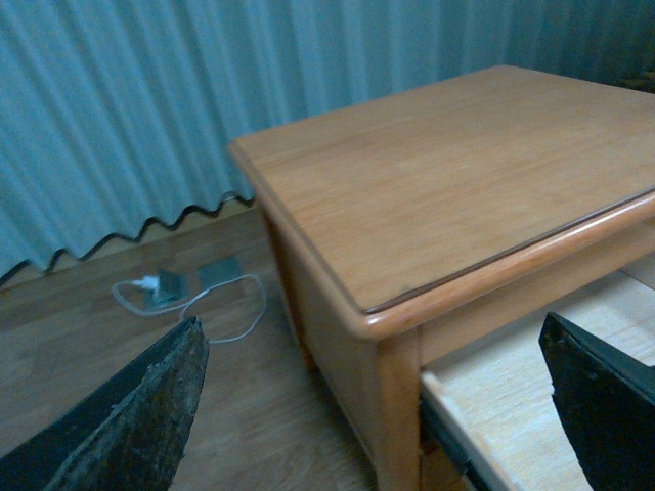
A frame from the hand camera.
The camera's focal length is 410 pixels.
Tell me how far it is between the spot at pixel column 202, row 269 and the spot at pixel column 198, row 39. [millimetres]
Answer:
682 millimetres
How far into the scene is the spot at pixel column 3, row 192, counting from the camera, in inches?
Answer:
46.9 inches
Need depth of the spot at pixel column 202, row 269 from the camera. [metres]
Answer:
1.253 metres
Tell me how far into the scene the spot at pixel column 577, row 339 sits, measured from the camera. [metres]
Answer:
0.087 metres
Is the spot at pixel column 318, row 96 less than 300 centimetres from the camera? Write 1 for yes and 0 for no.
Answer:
1
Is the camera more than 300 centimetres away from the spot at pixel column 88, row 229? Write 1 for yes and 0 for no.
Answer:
0
